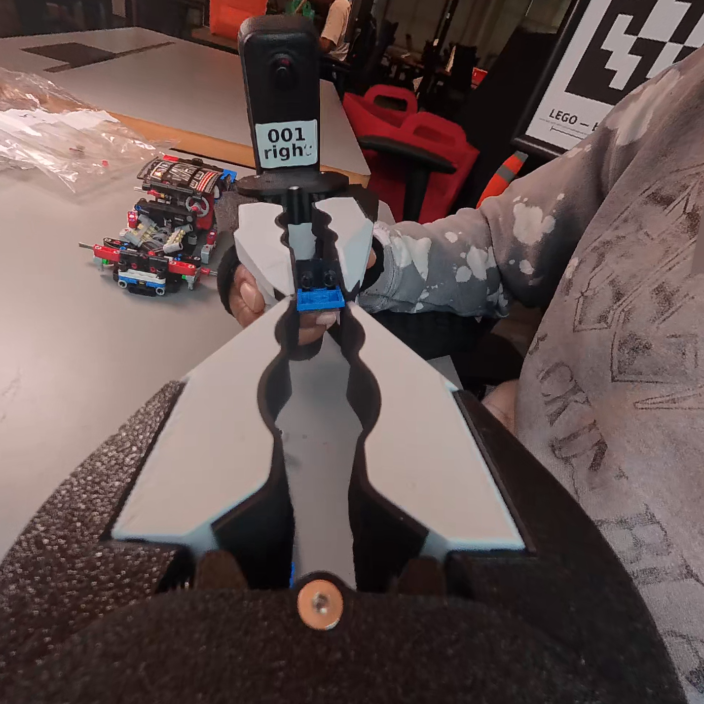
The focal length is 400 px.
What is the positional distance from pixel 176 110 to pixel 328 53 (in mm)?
3268

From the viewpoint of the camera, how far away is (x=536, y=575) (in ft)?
0.202

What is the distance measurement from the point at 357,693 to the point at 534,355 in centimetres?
29.6

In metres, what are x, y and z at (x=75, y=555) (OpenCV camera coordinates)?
(-0.042, 0.031, 0.057)

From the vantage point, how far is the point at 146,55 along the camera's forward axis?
102.4 centimetres

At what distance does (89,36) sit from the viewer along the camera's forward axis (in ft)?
3.299

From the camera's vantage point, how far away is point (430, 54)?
436.6cm

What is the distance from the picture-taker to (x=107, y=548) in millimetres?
59

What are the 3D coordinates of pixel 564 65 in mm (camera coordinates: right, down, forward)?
(311, -428, 617)

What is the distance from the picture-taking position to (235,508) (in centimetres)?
6.6

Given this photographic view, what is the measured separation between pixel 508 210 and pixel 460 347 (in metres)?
0.138

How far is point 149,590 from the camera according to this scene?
54 mm

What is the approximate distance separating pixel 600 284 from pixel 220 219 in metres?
0.236

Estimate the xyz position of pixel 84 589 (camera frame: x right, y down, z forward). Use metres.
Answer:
(-0.038, 0.034, 0.054)

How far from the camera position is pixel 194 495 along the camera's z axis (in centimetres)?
6.8

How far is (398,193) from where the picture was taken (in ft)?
3.470

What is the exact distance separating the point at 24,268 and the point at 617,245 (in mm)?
458

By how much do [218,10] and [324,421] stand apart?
2.871 metres
